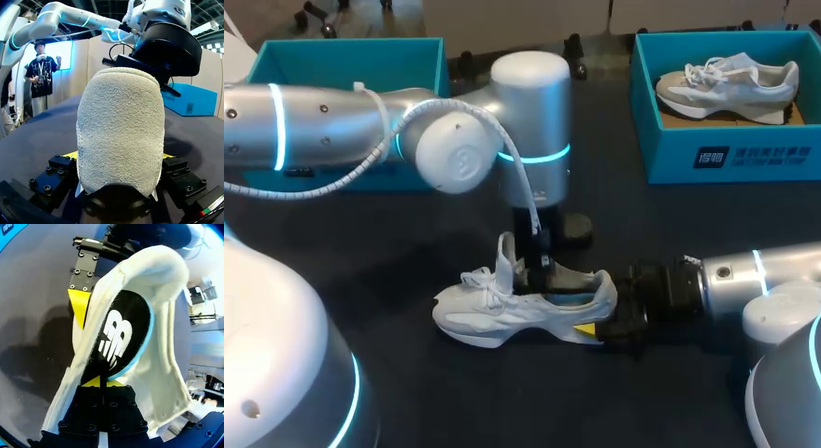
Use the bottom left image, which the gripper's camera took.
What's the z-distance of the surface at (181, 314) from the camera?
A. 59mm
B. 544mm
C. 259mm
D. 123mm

C

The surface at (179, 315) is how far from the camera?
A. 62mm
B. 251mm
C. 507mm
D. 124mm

B

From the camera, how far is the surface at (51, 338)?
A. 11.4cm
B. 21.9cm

A

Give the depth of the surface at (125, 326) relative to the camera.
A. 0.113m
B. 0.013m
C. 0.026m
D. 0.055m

A

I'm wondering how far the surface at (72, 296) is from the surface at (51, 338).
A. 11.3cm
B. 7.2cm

B

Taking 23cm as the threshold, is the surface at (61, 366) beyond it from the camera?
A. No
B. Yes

A

